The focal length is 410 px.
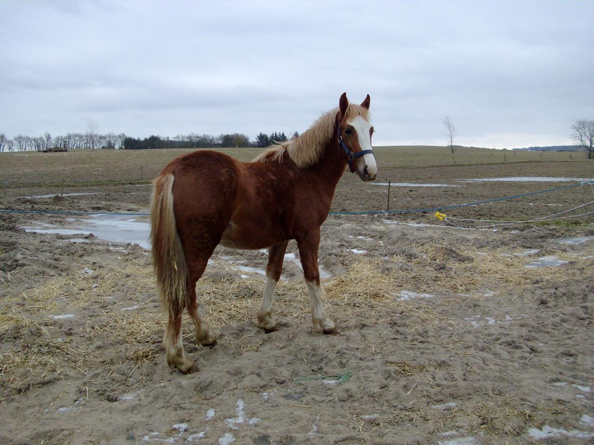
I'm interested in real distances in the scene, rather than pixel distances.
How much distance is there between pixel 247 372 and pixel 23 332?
86.5 inches

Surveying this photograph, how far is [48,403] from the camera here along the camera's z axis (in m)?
2.89

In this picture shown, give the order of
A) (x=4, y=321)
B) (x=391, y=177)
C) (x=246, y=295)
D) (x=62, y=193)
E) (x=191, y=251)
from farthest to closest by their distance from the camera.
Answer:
(x=391, y=177) → (x=62, y=193) → (x=246, y=295) → (x=4, y=321) → (x=191, y=251)

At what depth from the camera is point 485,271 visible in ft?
19.8

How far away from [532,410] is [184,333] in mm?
3086

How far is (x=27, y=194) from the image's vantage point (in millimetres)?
16266

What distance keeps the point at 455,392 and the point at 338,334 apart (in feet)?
4.45

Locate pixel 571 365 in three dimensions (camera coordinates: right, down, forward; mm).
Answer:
(2270, 1184, 3354)

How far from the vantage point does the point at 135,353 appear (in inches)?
142

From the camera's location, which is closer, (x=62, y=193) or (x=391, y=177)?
(x=62, y=193)

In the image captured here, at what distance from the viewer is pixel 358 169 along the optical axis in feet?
13.1

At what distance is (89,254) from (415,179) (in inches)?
821

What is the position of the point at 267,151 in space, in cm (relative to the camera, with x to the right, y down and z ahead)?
(-31, -76, 436)

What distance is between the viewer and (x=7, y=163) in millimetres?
36969

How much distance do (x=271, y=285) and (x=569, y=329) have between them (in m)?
3.02

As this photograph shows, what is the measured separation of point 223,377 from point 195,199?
4.76 feet

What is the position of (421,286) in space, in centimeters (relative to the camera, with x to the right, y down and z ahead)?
(169, 88, 554)

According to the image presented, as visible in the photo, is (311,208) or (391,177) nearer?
(311,208)

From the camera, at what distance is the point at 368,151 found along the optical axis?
12.8 ft

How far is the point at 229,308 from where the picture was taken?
4.81m

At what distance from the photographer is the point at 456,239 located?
792cm

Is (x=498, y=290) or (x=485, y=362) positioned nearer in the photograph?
(x=485, y=362)

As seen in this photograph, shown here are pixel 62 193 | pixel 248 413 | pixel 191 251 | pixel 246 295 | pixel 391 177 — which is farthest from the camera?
pixel 391 177
